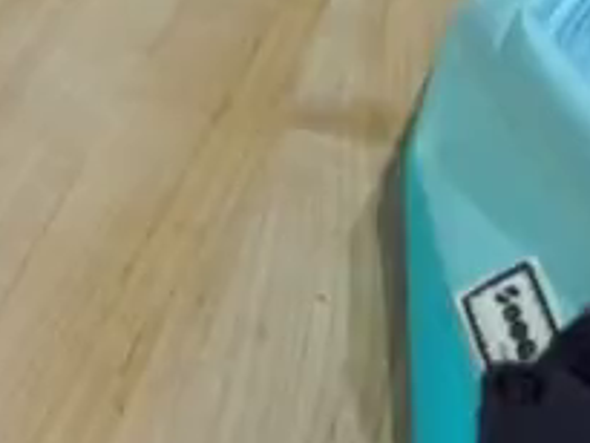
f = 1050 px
> What's the spatial distance between the spot at (248, 392) and the spot at (139, 211)? In centimetres, please. Roughly is fine. Say it as you would aloud.
Six centimetres
> Check the photo: how much farther is the spot at (248, 70) than the spot at (361, 329)? In centimetres, please. Roughly is fine. Say it as you would aloud.
Seven centimetres
> So how far is the spot at (361, 329) from the spot at (156, 50)? In centimetres, please. Roughly is fine. Say it as you would aloud.
Twelve centimetres
